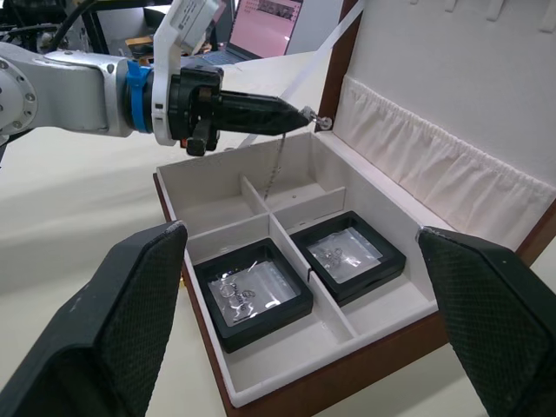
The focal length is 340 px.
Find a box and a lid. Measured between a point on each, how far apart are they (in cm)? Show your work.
Box: at (360, 277), depth: about 24.9 cm
Lid: at (446, 99), depth: about 23.9 cm
Gap in the image plane: about 14.2 cm
Depth gap = 24.9 - 23.9 = 1.0 cm
Distance = sqrt(gap in the image plane^2 + depth gap^2) = sqrt(14.2^2 + 1.0^2) = 14.2 cm
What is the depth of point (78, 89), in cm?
24.6
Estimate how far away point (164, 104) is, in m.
0.250
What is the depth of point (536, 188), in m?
0.191
